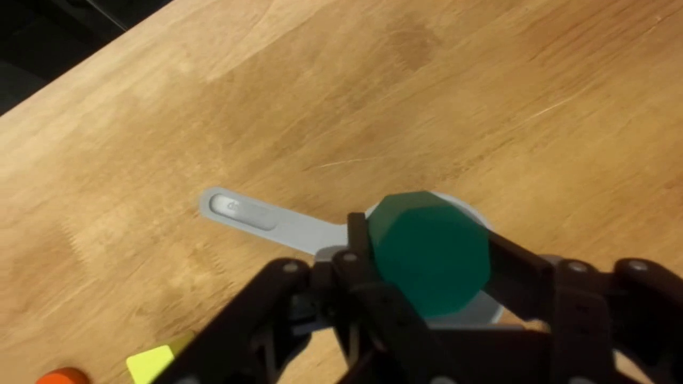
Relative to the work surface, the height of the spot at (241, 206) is 5.5 centimetres.
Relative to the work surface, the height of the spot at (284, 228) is 5.6 centimetres.
